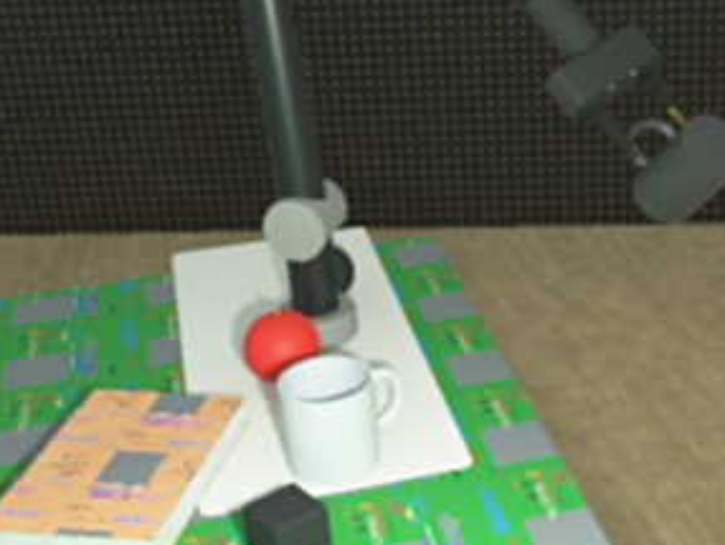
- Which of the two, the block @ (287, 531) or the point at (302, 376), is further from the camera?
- The point at (302, 376)
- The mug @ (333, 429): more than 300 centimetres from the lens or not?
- No
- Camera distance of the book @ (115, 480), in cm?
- 121 centimetres
